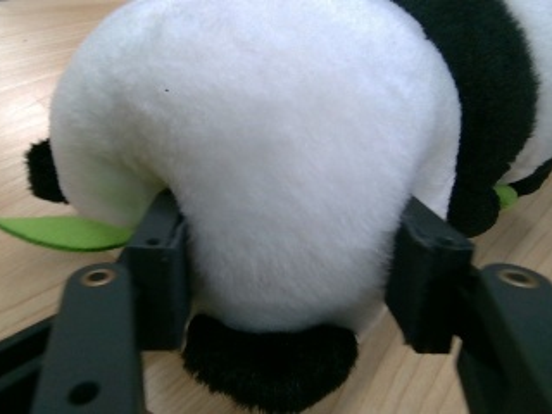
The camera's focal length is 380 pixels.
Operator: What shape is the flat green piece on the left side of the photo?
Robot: It is long and narrow, like a leaf.
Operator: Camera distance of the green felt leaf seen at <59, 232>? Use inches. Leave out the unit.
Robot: 4
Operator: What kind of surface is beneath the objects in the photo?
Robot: A light wood-grain surface
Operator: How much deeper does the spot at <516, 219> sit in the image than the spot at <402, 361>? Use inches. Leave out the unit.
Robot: 3
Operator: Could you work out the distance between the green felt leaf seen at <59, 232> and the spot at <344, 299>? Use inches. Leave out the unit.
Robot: 3
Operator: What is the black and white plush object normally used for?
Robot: It is a soft toy for playing with or cuddling.
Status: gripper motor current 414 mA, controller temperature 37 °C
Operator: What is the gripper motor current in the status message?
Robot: 414 mA
